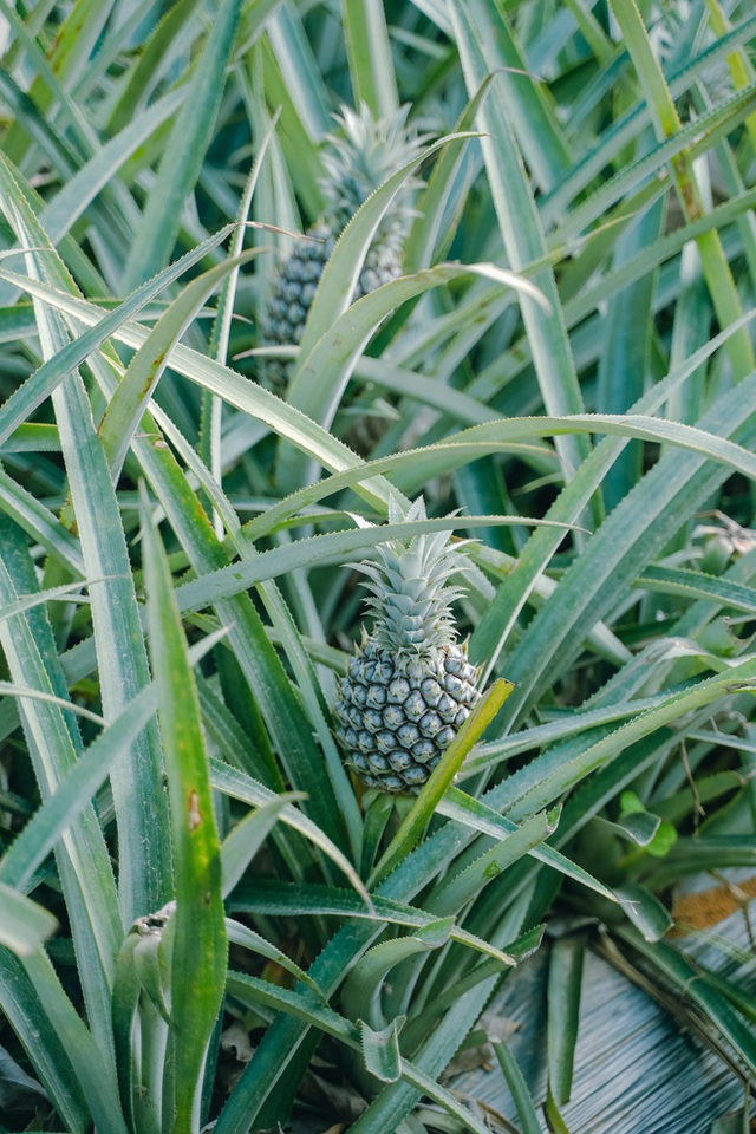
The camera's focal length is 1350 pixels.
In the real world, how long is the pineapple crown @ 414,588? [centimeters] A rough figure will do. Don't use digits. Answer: twelve centimetres
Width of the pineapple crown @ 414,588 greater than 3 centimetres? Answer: yep
